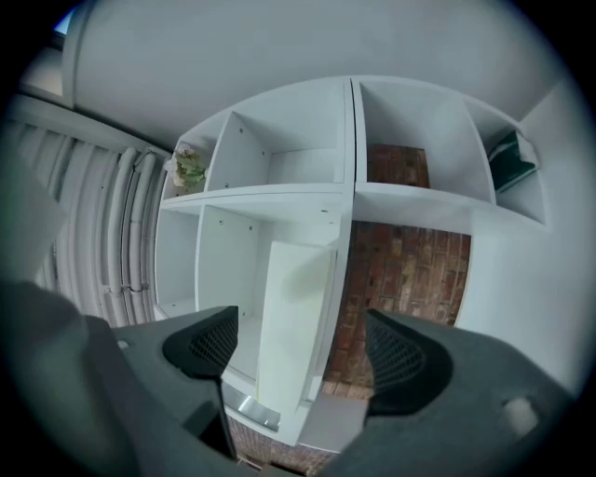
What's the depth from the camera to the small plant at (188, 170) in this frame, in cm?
40.6 cm
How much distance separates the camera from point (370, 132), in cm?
35.3 cm
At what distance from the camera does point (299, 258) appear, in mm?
132 mm
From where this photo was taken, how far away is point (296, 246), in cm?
13.4 cm
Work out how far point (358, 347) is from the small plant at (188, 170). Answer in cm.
92.6 cm
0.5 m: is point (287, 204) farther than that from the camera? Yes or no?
No
